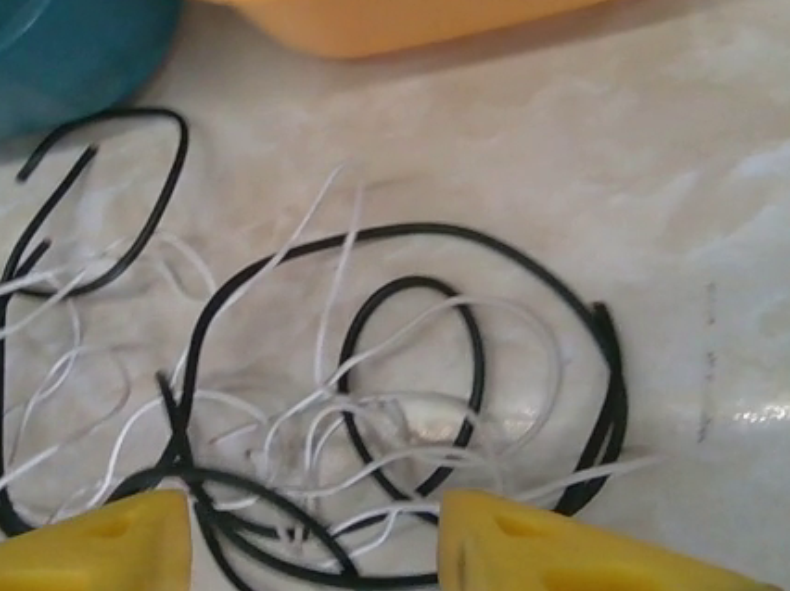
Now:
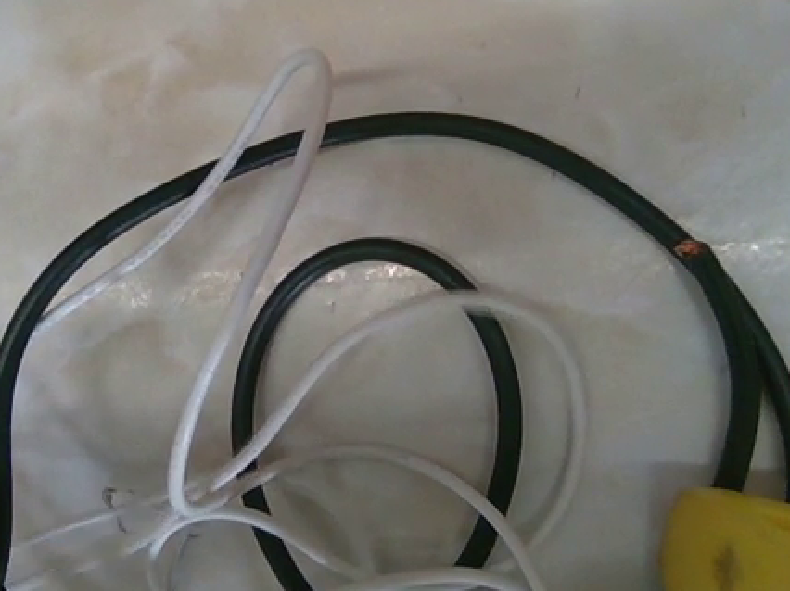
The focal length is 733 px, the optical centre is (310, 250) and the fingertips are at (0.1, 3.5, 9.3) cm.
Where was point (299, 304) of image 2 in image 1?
[383, 305]
